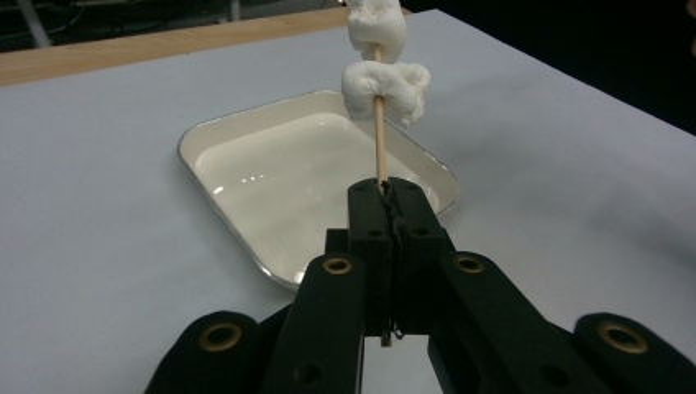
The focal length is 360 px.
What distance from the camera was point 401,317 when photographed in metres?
0.080

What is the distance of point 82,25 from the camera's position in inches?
59.73

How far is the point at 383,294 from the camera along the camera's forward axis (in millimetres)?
78

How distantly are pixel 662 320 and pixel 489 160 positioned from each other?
0.515 ft

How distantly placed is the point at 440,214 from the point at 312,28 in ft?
1.164

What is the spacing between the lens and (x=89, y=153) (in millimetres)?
237

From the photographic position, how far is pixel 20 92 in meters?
0.268

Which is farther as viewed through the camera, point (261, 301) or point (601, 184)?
point (601, 184)

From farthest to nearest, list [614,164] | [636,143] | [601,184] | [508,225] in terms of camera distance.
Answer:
[636,143]
[614,164]
[601,184]
[508,225]

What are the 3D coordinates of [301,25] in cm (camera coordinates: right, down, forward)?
(-6.3, -23.0, 47.5)

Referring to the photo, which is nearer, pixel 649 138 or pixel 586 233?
pixel 586 233

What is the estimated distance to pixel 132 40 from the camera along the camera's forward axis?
0.387 metres

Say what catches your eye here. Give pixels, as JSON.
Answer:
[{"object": "marshmallow skewer", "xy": [378, 99]}]

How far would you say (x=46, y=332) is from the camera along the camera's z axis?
0.160m

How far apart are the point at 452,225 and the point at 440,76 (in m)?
0.222

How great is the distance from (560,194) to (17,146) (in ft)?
1.296

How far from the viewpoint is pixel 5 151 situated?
227 mm

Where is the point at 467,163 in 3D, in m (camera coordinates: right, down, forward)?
(0.099, -0.028, 0.297)
